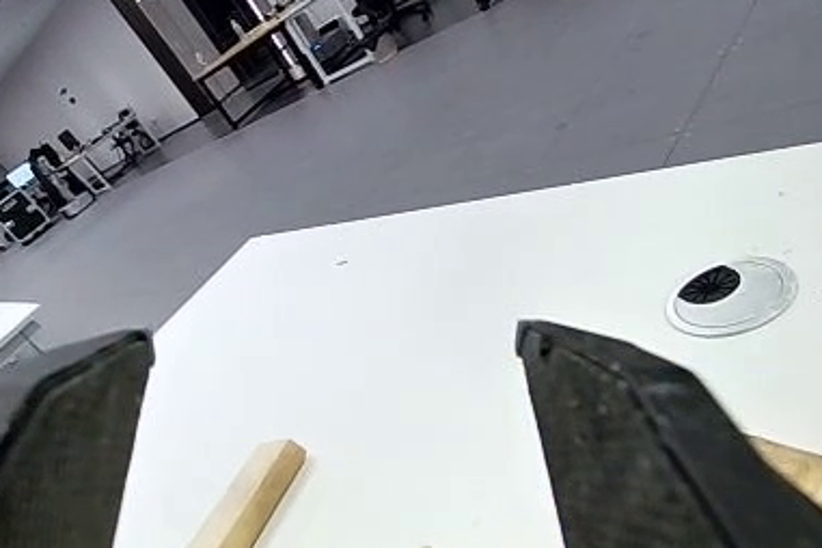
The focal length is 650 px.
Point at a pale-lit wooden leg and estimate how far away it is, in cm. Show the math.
Position in the image: (231, 529)
Endpoints: (211, 512), (257, 541)
Apparent span = √((257 − 211)² + (541 − 512)²) = 54 px
Physical span ≈ 3.5 cm
Distance from the camera = focal length × physical span ÷ apparent span = 650 × 3.5 ÷ 54 = 42.1 cm
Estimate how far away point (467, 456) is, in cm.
34.7
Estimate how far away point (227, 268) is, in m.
0.841
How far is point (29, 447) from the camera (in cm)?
6.7
